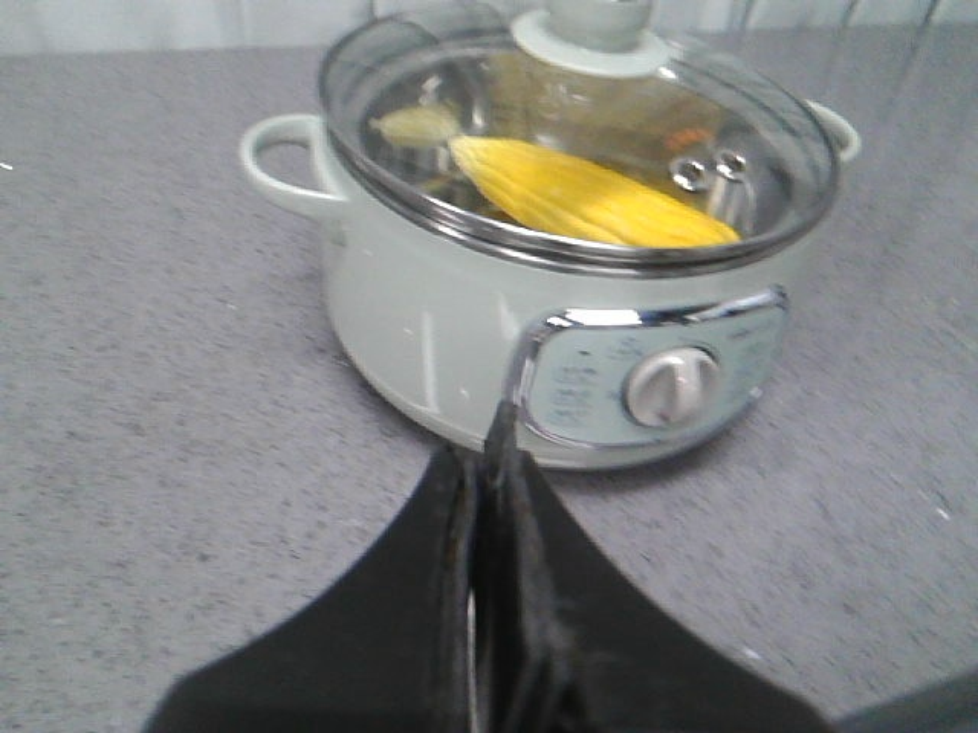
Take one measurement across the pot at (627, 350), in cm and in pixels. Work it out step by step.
Real size: about 23.3 cm
Edges: (320, 88), (776, 355)
Size in pixels = sqrt((776 - 320)^2 + (355 - 88)^2) = 528 px
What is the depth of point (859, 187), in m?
0.603
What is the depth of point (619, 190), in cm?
38.2
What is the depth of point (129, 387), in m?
0.382
